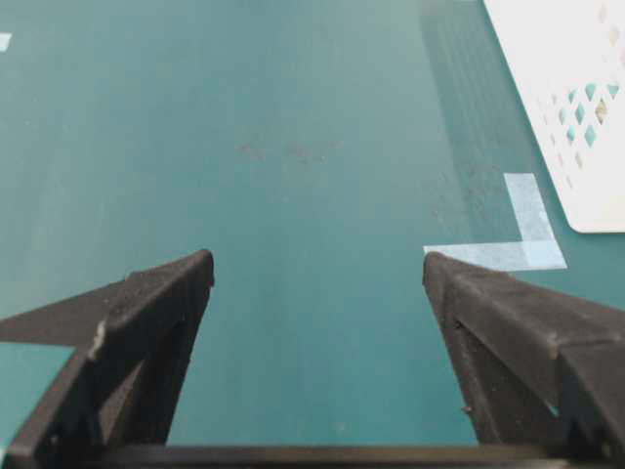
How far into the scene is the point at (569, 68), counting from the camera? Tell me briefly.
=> About 336 mm from the camera.
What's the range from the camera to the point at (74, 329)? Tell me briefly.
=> It's about 95 mm away.
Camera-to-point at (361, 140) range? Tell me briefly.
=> It's about 375 mm away.
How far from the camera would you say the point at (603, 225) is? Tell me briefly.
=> Roughly 337 mm from the viewpoint.
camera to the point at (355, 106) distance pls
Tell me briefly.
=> 392 mm or so.
